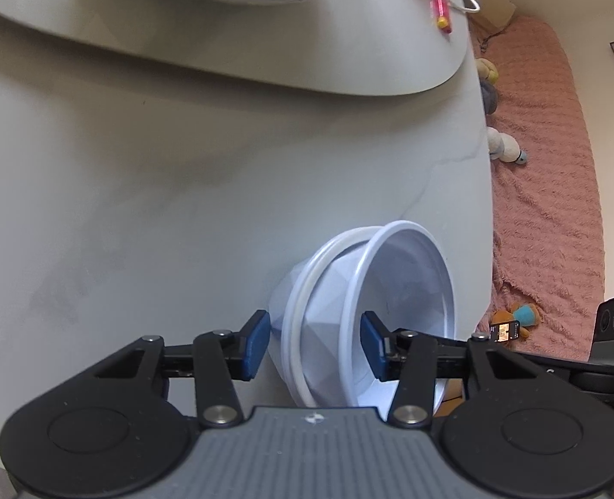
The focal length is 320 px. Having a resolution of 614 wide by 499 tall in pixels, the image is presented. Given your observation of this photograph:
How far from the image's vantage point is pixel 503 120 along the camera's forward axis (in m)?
1.21

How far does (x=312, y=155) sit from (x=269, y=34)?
0.09 m

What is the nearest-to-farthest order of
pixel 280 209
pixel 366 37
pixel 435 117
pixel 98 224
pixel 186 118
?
pixel 98 224 < pixel 186 118 < pixel 280 209 < pixel 366 37 < pixel 435 117

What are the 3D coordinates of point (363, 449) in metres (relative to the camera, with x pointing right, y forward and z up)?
(0.010, 0.050, -0.036)

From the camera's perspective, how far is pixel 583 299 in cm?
92.3

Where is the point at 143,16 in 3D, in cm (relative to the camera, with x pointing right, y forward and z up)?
(-10.0, 13.9, 14.0)

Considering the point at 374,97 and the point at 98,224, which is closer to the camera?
the point at 98,224

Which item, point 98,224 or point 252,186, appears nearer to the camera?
point 98,224

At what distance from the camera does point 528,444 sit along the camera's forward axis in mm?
42

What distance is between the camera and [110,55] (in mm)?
144

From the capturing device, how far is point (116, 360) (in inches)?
3.16

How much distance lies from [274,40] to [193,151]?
96mm

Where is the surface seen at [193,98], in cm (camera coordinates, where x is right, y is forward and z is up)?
(-7.0, 17.6, 9.3)

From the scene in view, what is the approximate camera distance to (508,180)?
3.836ft

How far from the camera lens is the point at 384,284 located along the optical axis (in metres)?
0.21

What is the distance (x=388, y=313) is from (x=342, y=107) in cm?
16.2

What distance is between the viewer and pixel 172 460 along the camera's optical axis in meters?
0.05

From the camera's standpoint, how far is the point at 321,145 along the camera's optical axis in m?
0.23

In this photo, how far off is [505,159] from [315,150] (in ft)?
4.12

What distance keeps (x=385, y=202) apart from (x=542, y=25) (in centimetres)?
197.2

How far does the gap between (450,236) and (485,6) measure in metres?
1.68

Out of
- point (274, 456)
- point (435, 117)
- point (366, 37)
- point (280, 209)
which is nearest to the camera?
point (274, 456)

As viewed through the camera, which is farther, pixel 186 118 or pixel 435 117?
pixel 435 117
